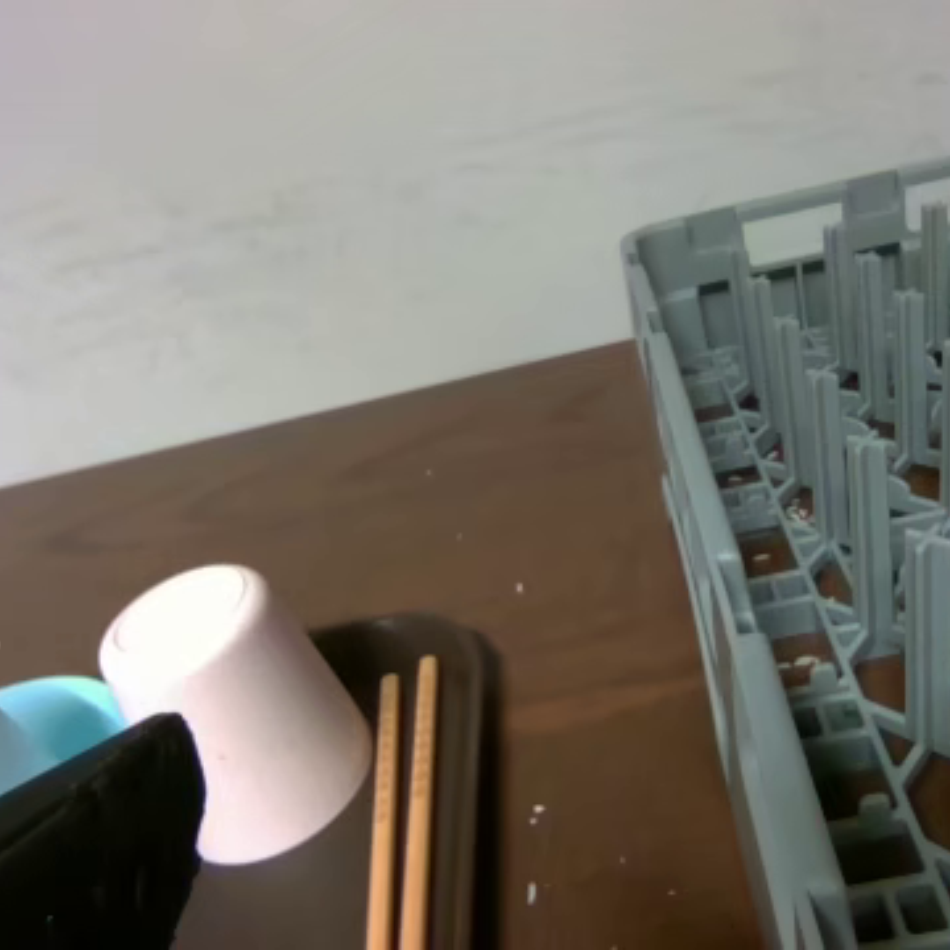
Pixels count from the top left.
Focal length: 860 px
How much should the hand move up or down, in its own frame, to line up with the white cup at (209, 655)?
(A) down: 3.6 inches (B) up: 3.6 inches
(A) down: 3.6 inches
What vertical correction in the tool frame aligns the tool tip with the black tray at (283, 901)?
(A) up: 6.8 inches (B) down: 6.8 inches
(B) down: 6.8 inches
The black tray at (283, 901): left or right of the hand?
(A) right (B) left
(B) left
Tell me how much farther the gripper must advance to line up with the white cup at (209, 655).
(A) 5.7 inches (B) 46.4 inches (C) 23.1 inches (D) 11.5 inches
(A) 5.7 inches
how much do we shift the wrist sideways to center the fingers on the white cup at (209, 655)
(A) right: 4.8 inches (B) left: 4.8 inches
(B) left: 4.8 inches
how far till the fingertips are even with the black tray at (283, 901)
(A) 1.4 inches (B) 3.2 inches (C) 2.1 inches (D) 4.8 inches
(D) 4.8 inches
